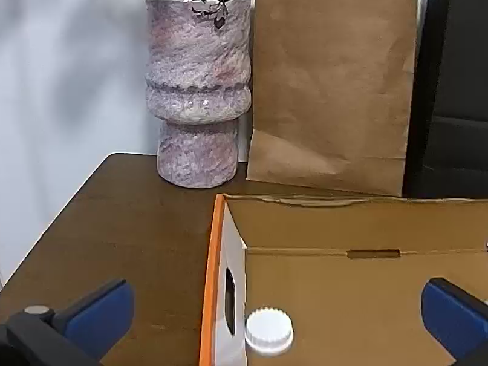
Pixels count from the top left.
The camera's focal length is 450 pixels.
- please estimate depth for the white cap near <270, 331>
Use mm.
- The white cap near <270, 331> is at a depth of 347mm.
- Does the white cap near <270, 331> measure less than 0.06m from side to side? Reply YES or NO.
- YES
